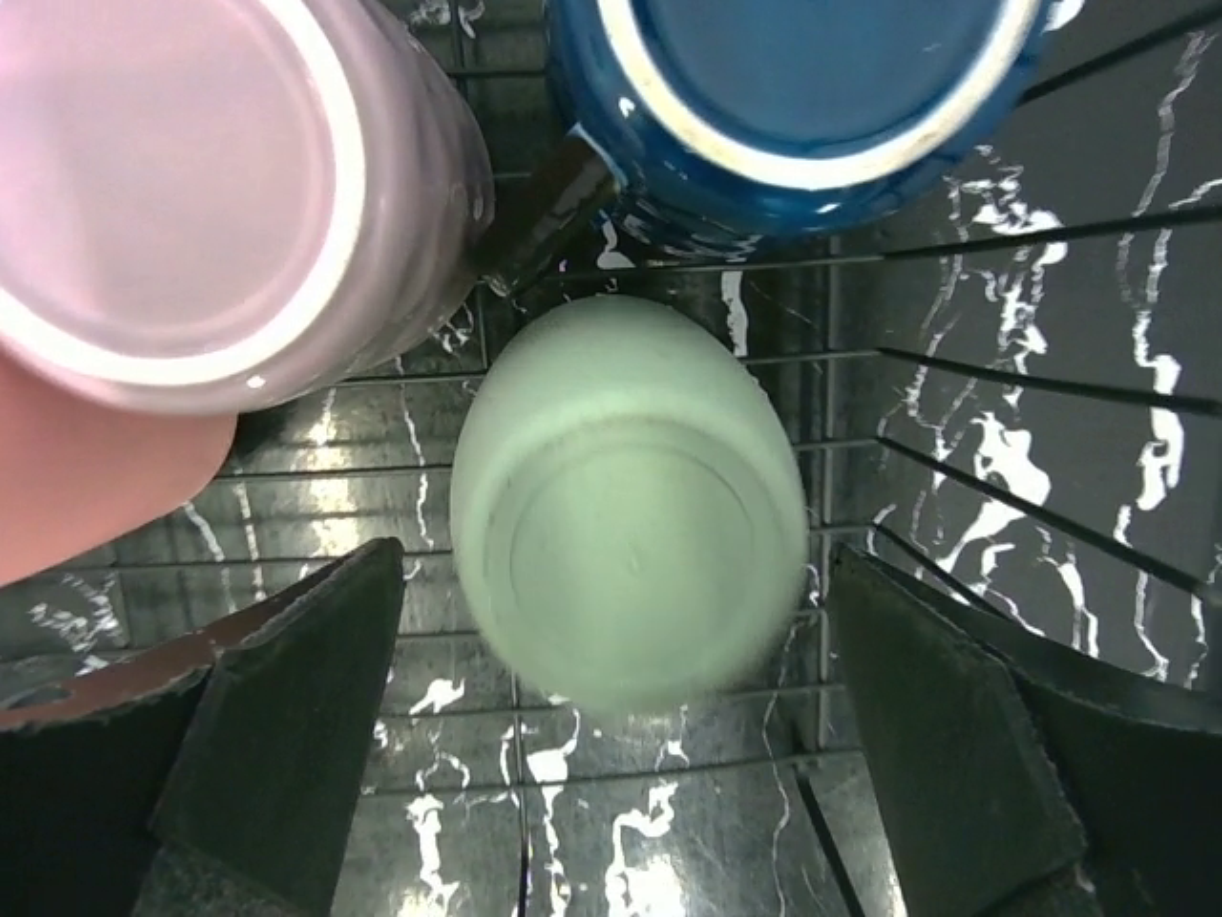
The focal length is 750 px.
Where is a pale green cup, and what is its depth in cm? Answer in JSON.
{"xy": [631, 507], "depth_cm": 11.2}
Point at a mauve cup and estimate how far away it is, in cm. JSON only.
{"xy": [249, 182], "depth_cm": 11.5}
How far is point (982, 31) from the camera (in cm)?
11.5
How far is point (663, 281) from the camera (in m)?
0.228
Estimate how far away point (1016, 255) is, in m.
0.232
